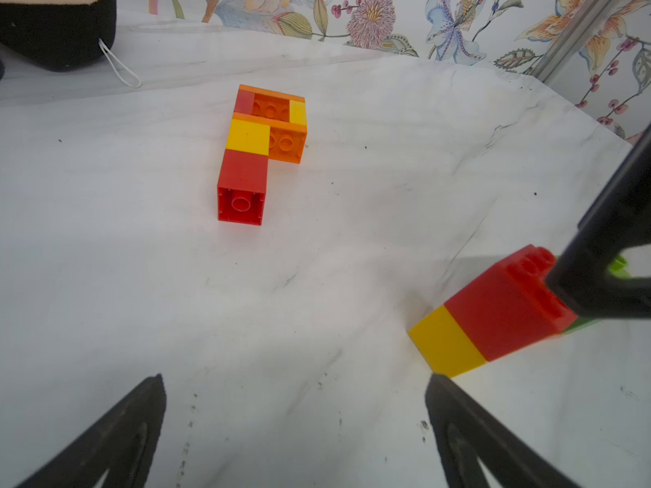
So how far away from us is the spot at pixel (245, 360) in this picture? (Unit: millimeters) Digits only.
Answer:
145
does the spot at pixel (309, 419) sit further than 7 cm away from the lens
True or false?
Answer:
True.
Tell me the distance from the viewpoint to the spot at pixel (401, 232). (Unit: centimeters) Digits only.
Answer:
23.9
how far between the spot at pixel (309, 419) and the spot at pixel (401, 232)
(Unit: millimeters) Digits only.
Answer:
154
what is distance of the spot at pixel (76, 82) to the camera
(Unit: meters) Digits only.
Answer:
0.232
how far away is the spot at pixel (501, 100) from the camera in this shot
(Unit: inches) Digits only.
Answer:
20.0
